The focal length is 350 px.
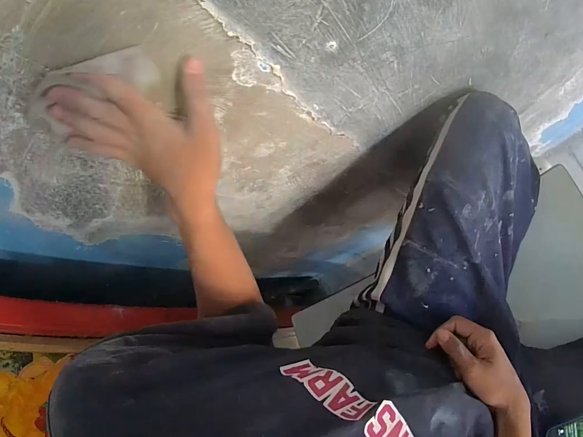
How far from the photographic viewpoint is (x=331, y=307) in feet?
2.148

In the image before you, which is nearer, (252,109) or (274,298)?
(252,109)

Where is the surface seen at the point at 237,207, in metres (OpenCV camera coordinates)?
(-0.081, -0.016, 0.518)

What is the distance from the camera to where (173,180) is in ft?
0.969

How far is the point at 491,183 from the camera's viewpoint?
366 mm

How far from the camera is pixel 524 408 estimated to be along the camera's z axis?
0.269m

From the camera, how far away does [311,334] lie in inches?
25.69

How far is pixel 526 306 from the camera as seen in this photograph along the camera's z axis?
42.8cm

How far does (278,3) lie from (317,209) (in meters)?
0.428

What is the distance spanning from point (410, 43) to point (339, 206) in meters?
0.381

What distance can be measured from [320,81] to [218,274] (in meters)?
0.225

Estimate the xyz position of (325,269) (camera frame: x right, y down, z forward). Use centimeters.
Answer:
(10.2, 15.5, 104.2)

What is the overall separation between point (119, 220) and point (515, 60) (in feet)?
1.974

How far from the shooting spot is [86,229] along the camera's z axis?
42.3cm

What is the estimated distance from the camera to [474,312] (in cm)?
38.2

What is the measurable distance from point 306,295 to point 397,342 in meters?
0.580

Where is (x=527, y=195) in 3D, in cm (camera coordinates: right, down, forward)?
(33.6, -3.3, 41.2)

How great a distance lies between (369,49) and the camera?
0.317m

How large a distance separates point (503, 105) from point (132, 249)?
57.8 cm
